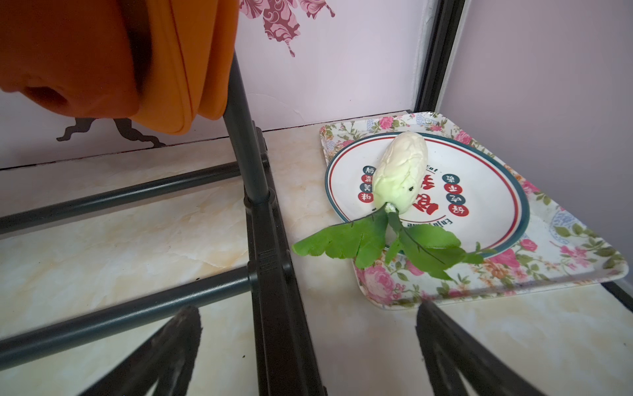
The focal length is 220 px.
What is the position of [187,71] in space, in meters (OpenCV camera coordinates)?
(-0.064, -0.059, 0.117)

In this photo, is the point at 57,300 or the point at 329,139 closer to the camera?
the point at 57,300

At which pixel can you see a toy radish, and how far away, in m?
(400,171), 0.233 m

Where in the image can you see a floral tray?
[582,264]

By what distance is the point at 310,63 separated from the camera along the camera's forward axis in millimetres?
437

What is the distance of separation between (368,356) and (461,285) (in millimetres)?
100

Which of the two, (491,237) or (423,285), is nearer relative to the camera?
(423,285)

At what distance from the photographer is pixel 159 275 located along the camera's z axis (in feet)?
0.738

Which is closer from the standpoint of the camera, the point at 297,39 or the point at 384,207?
the point at 384,207

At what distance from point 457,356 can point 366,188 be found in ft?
0.714

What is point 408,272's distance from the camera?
0.656 feet

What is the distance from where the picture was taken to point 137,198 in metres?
0.298

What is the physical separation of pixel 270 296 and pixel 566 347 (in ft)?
0.713

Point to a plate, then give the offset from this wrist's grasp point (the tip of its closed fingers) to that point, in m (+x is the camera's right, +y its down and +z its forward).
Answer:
(479, 192), offset (0.199, -0.048, 0.162)

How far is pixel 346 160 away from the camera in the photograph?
0.314 meters

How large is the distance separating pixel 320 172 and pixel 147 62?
233mm

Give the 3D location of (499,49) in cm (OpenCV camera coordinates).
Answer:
(28.1, -19.2, 32.4)

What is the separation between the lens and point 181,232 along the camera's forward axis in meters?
0.265

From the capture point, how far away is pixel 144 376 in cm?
6.5

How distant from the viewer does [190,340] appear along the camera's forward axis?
0.089 metres
